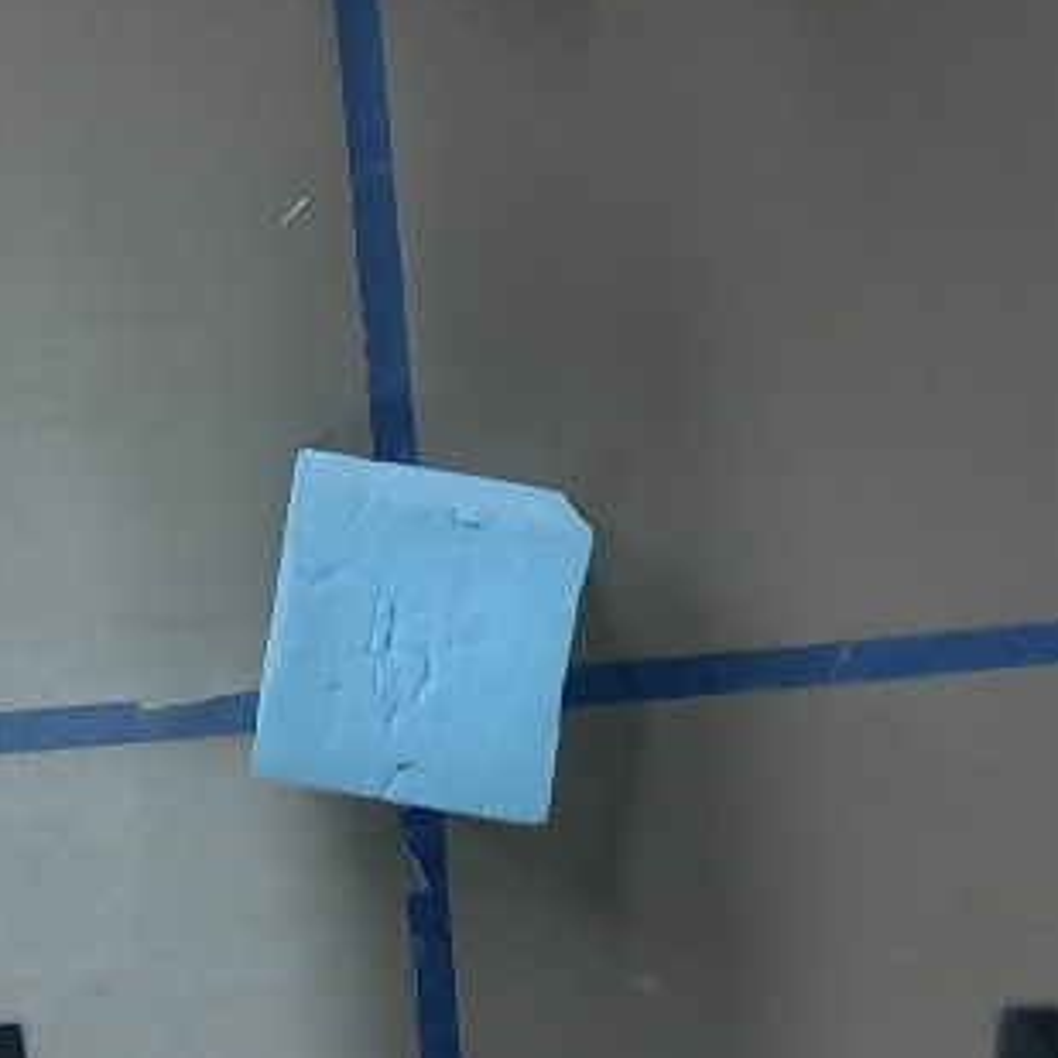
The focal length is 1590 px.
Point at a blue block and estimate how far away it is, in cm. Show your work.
Pixel: (426, 580)
Opposite edges: (396, 803), (448, 475)
Apparent size = √((448 − 396)² + (803 − 475)²) = 332 px
Actual size ≈ 6.3 cm
Distance from the camera = focal length × actual size / apparent size = 1590 × 6.3 / 332 = 30.2 cm
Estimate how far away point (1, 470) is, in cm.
35.4
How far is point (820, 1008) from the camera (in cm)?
36.6
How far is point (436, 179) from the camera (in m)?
0.342
